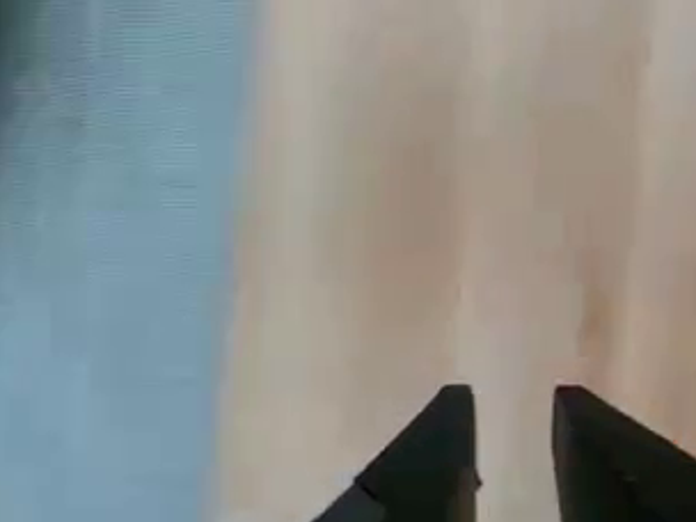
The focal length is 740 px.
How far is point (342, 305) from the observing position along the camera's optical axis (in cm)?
20.2

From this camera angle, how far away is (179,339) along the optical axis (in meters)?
0.208

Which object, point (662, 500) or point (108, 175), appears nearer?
point (662, 500)

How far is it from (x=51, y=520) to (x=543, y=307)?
0.152 metres

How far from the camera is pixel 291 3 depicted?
0.189 metres

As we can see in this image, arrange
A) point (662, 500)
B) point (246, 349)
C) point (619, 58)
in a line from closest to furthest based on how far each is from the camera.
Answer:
point (662, 500) < point (619, 58) < point (246, 349)

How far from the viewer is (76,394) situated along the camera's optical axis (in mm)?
214

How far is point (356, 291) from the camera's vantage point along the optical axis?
20.1cm

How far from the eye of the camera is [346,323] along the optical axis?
0.664ft

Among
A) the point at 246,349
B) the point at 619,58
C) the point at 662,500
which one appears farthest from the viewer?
the point at 246,349

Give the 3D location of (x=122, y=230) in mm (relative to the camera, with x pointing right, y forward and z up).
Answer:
(-57, 204, 8)

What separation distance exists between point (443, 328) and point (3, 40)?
0.431 ft

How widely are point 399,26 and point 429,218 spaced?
48 mm

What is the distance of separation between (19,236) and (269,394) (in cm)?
7.7

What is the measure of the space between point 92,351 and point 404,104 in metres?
0.107

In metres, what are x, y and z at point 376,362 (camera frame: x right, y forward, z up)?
(0.008, 0.204, -0.028)

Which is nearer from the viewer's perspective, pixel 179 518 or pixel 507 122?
pixel 507 122

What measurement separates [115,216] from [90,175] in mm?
12

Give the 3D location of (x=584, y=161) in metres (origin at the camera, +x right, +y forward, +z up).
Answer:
(0.062, 0.188, 0.026)

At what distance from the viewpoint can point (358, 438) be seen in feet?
0.683

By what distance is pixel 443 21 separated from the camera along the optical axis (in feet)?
0.611

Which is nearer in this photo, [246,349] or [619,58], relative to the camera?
[619,58]

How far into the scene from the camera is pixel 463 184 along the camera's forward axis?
0.193m
